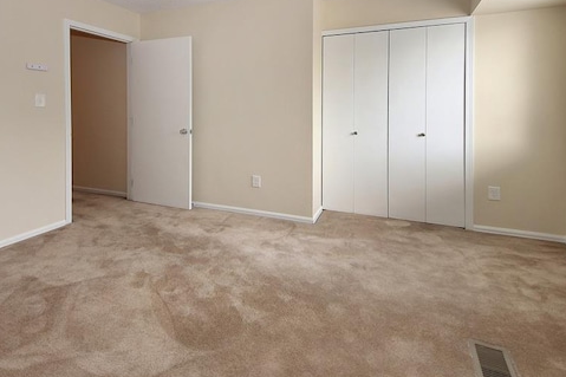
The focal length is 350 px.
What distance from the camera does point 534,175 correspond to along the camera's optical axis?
341 cm

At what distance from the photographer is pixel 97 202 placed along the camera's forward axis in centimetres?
438

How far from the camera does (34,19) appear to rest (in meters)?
2.95

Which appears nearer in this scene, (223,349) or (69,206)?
(223,349)

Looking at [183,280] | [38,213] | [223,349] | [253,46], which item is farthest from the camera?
[253,46]

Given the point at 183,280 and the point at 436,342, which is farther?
the point at 183,280

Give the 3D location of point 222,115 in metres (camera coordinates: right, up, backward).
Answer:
(-0.71, 0.86, -3.99)

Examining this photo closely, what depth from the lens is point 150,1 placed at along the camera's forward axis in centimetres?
379

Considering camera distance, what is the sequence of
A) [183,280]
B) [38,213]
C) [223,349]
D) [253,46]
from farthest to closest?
[253,46], [38,213], [183,280], [223,349]

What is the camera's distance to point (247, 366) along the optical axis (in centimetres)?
151

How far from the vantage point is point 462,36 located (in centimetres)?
346

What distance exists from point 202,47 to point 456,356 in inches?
148

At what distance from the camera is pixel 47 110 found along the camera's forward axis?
10.3 feet

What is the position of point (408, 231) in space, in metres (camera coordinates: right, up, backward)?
(1.20, -0.41, -3.50)

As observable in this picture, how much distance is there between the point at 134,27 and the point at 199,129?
61.5 inches

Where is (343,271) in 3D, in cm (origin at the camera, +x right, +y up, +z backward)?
(42, -59, -254)

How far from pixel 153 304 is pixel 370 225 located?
2352 mm

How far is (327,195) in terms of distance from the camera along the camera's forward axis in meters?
4.13

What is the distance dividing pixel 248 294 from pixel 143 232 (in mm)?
1613

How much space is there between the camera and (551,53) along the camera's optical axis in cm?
324

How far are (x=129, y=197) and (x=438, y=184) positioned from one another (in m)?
3.73

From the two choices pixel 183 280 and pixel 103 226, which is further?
pixel 103 226

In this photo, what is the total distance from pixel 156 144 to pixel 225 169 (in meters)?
0.96
